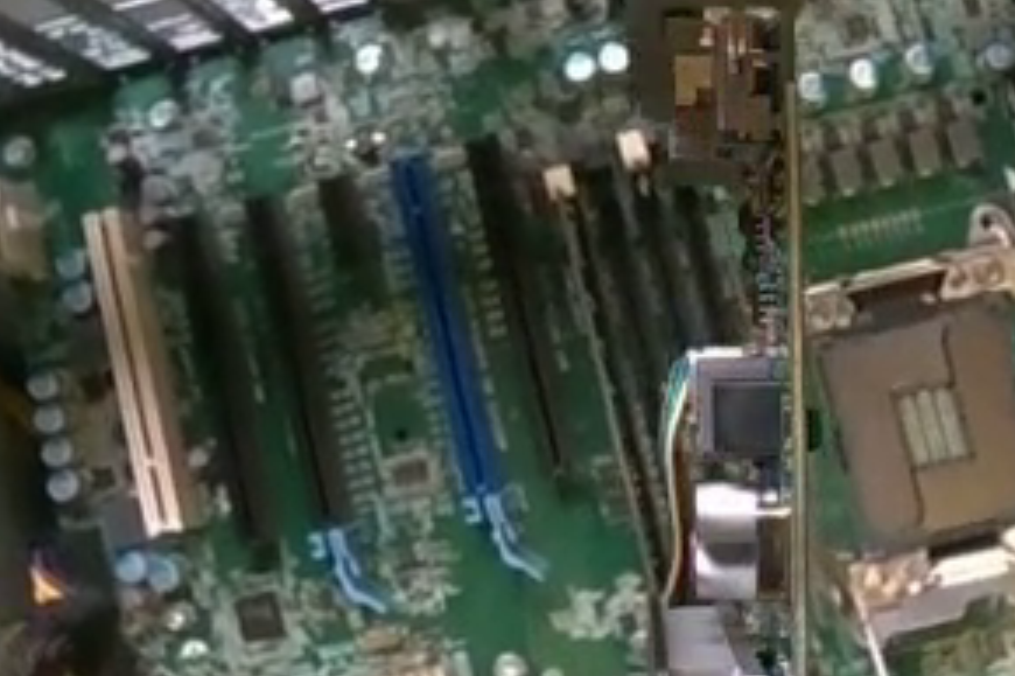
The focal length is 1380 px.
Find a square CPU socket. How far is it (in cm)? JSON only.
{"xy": [918, 380], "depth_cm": 35.4}
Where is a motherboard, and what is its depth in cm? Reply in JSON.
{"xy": [376, 285], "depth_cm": 36.9}
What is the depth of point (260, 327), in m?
0.371
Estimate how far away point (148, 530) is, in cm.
35.3
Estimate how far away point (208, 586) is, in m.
0.364
